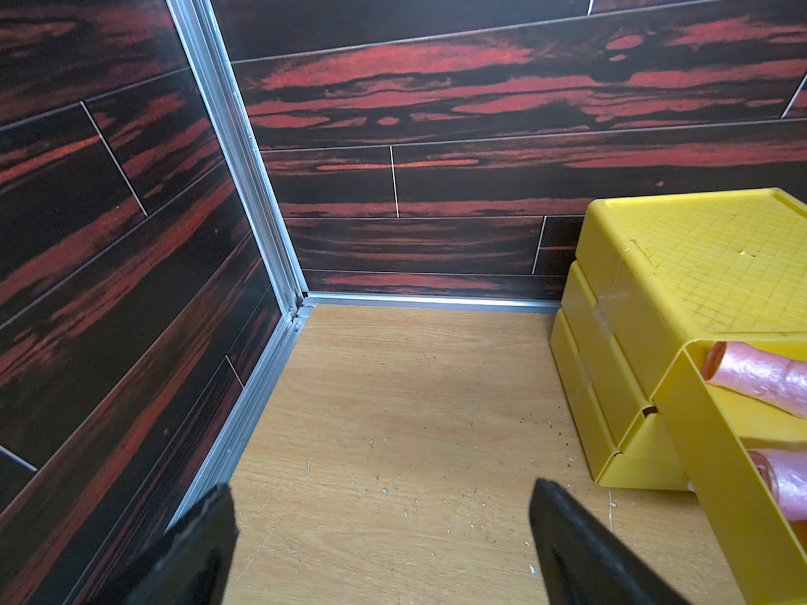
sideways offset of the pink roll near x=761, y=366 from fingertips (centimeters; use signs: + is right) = +27.7
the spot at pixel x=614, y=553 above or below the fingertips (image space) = below
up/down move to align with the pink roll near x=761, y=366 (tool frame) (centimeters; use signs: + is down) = +5.9
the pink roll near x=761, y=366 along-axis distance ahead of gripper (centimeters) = 13.7
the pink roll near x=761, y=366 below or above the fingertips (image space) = above
